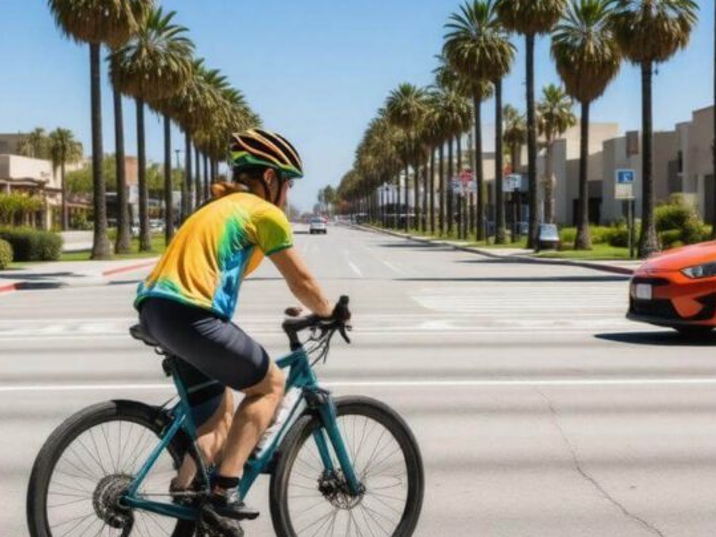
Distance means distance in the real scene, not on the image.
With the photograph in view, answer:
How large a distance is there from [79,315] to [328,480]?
16.6m

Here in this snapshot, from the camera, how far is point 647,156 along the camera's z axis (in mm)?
46466

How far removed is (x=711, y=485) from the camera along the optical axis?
739 cm

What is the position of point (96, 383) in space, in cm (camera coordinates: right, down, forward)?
(-241, 106, 1210)

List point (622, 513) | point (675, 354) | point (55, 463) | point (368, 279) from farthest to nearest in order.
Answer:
point (368, 279) > point (675, 354) > point (622, 513) > point (55, 463)

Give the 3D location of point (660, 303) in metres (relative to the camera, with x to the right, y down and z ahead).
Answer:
(3.46, 0.40, 14.73)

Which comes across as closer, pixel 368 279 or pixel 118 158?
pixel 368 279

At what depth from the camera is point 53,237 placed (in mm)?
46022

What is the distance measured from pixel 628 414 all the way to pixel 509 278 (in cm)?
2354

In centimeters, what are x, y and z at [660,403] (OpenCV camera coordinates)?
(246, 110, 1046)

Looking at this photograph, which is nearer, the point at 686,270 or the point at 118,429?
the point at 118,429

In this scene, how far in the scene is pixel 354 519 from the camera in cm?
562

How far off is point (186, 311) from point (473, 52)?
232ft

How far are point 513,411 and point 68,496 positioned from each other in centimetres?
549

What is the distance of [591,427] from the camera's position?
9.38 m

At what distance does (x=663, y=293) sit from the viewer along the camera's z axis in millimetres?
14644

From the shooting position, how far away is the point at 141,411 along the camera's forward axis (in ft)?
17.2

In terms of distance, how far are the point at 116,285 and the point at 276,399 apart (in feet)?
91.8

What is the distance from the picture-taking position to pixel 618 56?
5675 centimetres

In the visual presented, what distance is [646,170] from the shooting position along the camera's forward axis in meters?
45.2

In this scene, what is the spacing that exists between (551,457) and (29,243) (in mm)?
38670

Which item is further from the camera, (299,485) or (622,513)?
(622,513)

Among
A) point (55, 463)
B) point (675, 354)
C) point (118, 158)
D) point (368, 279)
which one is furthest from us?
point (118, 158)
